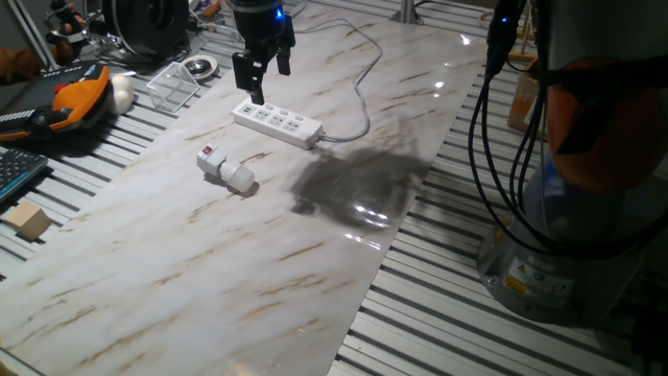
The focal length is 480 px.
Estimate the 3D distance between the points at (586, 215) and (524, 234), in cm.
8.6
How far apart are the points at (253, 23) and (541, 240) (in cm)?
52.3
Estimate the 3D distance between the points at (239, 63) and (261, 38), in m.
0.05
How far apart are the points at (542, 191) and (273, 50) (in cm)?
47.0
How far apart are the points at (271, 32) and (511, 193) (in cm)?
44.1
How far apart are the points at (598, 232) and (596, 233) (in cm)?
0.3
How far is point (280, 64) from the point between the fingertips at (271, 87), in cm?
4.7
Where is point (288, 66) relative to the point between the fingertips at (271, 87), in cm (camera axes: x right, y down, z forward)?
2.9, -3.9, 0.8
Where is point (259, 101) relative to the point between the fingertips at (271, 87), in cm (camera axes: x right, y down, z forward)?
-1.6, 3.2, -3.7
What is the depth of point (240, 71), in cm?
74.4
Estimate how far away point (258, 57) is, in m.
0.76
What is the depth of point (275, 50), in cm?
79.4
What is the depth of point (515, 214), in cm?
71.5
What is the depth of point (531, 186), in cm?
69.7
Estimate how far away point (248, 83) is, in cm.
75.1
